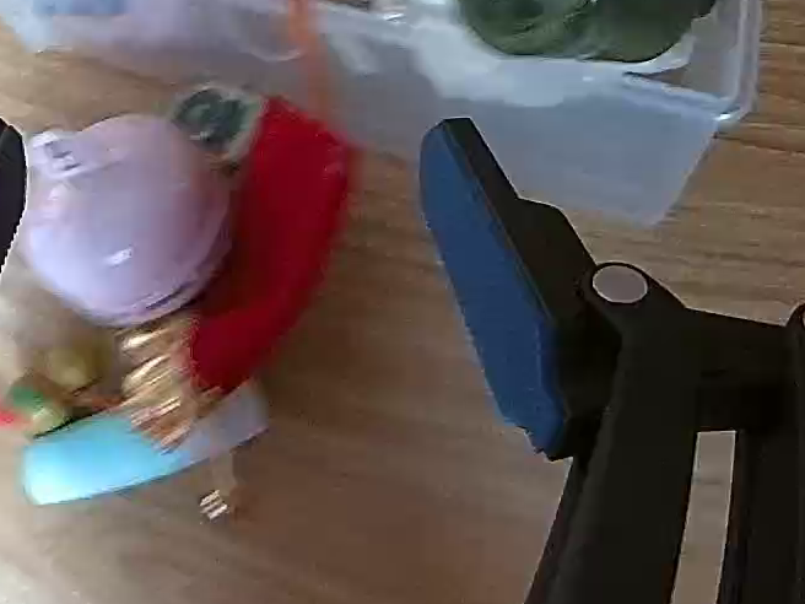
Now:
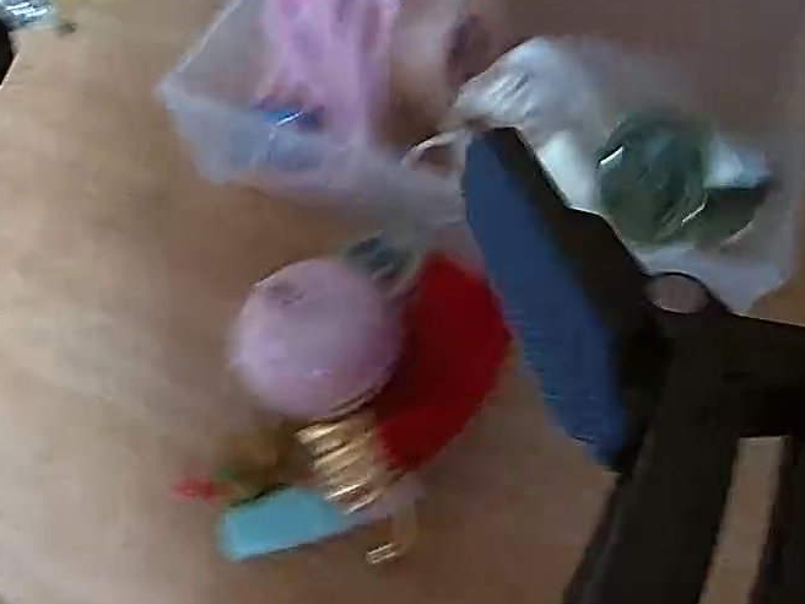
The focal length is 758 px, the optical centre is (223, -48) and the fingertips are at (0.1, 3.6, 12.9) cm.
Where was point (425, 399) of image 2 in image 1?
[256, 293]
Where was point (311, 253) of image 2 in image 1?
[127, 110]
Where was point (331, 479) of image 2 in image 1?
[149, 401]
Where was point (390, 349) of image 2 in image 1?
[216, 229]
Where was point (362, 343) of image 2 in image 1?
[177, 218]
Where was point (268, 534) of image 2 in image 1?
[78, 476]
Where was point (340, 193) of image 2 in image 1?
[159, 33]
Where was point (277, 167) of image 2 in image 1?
[90, 11]
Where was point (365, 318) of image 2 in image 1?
[180, 186]
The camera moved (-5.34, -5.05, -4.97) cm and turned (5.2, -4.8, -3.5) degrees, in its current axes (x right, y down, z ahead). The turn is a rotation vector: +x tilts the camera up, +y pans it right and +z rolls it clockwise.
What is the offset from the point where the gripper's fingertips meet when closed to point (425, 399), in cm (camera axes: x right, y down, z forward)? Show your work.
In image 1: (256, 293)
Lens distortion: too large to triangulate
Depth by eye ≈ 22.5 cm
Right of the camera ≈ 7.1 cm
Down from the camera ≈ 15.6 cm
From the fingertips = (right, down, depth) - fingertips = (7.1, 15.6, 22.5) - (0.1, 3.6, 12.9) = (7.0, 12.0, 9.6) cm
If I closed now, would that point be between the fingertips? no
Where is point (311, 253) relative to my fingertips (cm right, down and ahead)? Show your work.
In image 1: (127, 110)
Lens distortion: large, but it mostly cancels out here
Without the rotation = (127, 110) rotated by (-5.2, 4.8, 3.5) degrees = (178, 177)
Parallax in x = 178 - 311 = -133 px
Pixels from centre = 178 - 223 = -45 px
Depth = (focal length × move right - pixels from centre × move ahead) / parallax = (758 × (-5.34) - (-45) × (-4.97)) / (-133) = (-4047.72 - 223.65) / (-133) = -4271.37 / (-133) = 32.1 cm
Right of the camera ≈ 4.0 cm
Down from the camera ≈ 13.6 cm
From the fingertips = (right, down, depth) - fingertips = (4.0, 13.6, 32.1) - (0.1, 3.6, 12.9) = (3.9, 10.0, 19.2) cm
If I closed now, would that point be between the fingertips? no
